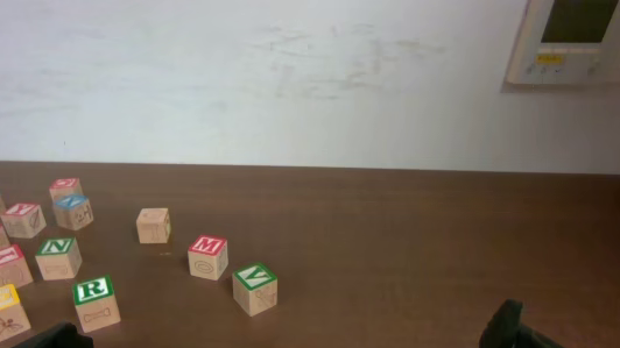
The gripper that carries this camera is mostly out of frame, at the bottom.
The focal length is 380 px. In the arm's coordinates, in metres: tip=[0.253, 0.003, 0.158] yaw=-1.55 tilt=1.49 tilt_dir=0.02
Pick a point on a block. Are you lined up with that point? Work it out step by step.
Block: pixel (2, 319)
Going straight down, the gripper lands: below the picture
Gap right in the picture ~ -0.216 m
Gap up in the picture ~ 0.156 m
Picture right, in the arm's axes = (cos(yaw), sin(yaw)) = (cos(-1.55), sin(-1.55)) = (0.021, -1.000)
Picture up, in the arm's axes = (-sin(yaw), cos(yaw)) = (1.000, 0.021)
Move = gap right * picture right + gap up * picture up = -0.216 * (0.021, -1.000) + 0.156 * (1.000, 0.021) = (0.151, 0.219) m
Target = tip + move = (0.253, 0.003) + (0.151, 0.219) = (0.404, 0.222) m
Length of the move = sqrt(0.151**2 + 0.219**2) = 0.266 m
Lined up (within 0.02 m)? 0.266 >= 0.02, so no
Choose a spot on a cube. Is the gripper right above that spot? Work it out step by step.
Cube: pixel (253, 279)
Going straight down, the gripper lands: below the picture
Gap right in the picture ~ -0.013 m
Gap up in the picture ~ 0.193 m
Picture right, in the arm's axes = (cos(yaw), sin(yaw)) = (cos(-1.55), sin(-1.55)) = (0.021, -1.000)
Picture up, in the arm's axes = (-sin(yaw), cos(yaw)) = (1.000, 0.021)
Move = gap right * picture right + gap up * picture up = -0.013 * (0.021, -1.000) + 0.193 * (1.000, 0.021) = (0.193, 0.017) m
Target = tip + move = (0.253, 0.003) + (0.193, 0.017) = (0.446, 0.020) m
Length of the move = sqrt(0.193**2 + 0.017**2) = 0.194 m
Lined up (within 0.02 m)? 0.194 >= 0.02, so no
